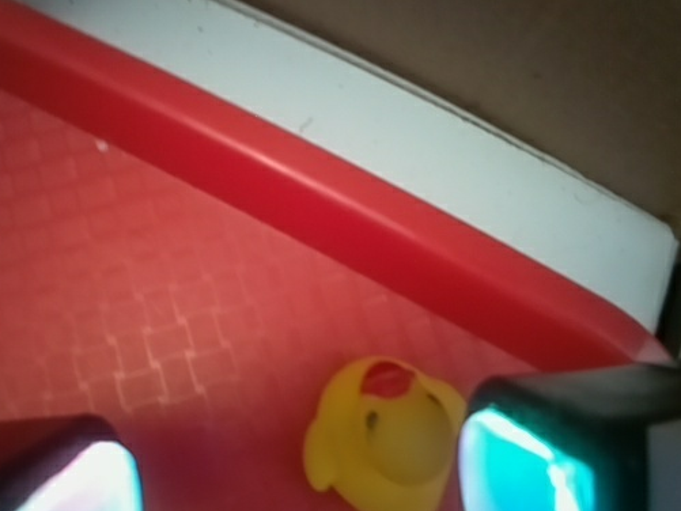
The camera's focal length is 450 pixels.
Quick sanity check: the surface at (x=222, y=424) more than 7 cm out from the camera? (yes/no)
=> Yes
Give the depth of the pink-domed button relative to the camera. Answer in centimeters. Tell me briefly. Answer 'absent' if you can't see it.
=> absent
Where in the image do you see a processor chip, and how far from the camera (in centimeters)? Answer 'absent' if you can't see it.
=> absent
